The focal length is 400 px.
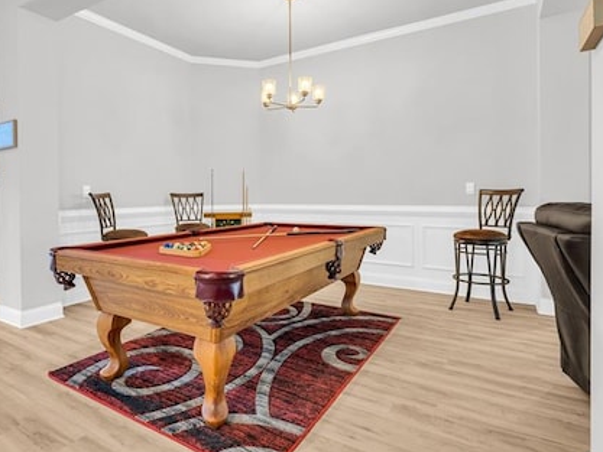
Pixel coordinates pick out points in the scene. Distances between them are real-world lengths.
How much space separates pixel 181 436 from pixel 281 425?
0.46 meters

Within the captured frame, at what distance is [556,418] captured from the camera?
2.15m

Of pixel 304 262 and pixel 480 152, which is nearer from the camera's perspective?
pixel 304 262

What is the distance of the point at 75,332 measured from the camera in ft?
9.88

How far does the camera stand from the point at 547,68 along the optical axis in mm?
3889

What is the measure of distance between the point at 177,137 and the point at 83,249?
3.34 m

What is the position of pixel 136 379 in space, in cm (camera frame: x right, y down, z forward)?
(-97, 88, 227)

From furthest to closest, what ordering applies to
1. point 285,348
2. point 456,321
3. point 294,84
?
point 294,84, point 456,321, point 285,348

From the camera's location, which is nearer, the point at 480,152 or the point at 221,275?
the point at 221,275

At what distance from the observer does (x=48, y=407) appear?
1937mm

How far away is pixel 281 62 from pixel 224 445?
4.96 metres

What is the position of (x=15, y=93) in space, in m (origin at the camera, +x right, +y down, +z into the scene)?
(-2.40, -1.11, 2.98)

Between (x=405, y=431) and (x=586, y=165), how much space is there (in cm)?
307

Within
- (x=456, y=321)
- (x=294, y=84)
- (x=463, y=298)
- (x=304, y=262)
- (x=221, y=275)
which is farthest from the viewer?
(x=294, y=84)

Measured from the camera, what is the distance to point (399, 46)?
4737 millimetres

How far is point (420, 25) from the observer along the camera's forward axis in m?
4.58

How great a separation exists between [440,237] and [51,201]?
3994 millimetres

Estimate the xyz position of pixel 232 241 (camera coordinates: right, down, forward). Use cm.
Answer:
(-50, 10, 274)

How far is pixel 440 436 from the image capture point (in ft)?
6.34

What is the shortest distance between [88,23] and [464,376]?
470 centimetres

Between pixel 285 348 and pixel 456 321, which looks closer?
pixel 285 348

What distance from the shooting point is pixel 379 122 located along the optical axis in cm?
492

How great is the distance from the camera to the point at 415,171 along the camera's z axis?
4788 mm
